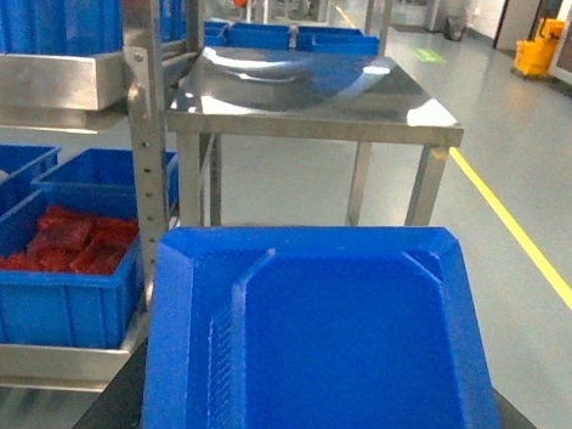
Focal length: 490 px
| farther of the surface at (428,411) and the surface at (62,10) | The surface at (62,10). |
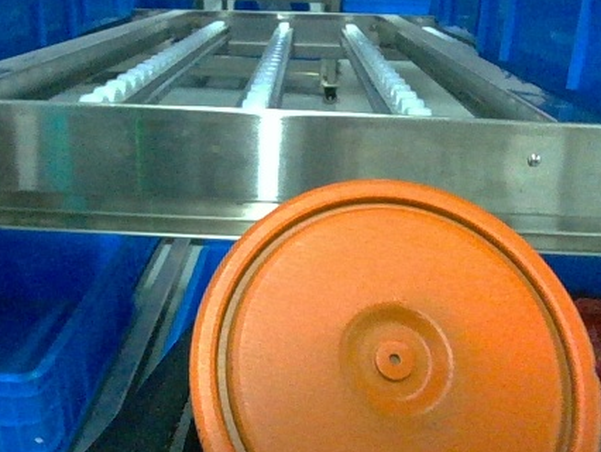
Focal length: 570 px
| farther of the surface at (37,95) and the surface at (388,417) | The surface at (37,95). |
